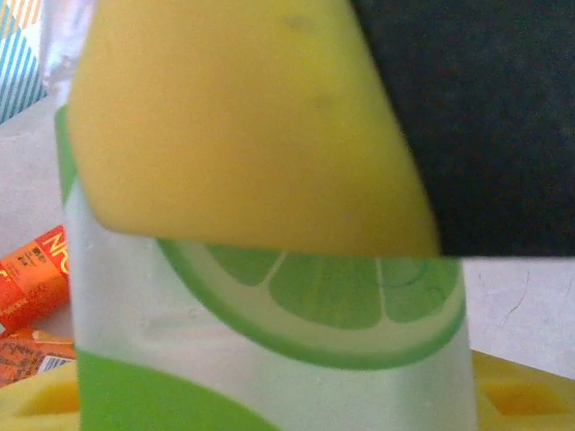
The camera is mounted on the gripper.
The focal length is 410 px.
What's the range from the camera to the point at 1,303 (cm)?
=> Around 30.3 centimetres.
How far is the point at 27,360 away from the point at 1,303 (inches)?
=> Around 2.2 inches.
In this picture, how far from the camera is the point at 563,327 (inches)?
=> Around 14.8 inches.
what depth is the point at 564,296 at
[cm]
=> Around 39.3 centimetres.
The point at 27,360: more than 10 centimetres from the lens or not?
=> Yes.
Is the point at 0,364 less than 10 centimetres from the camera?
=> No.
